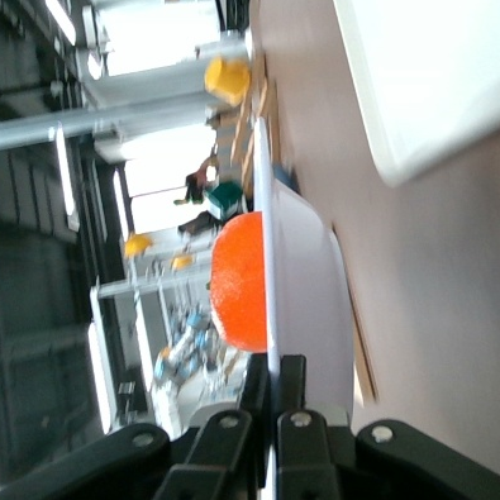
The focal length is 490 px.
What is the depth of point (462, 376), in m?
0.343
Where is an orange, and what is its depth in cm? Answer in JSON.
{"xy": [238, 267], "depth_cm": 20.8}
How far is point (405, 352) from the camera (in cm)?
46.1
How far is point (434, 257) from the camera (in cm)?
34.9
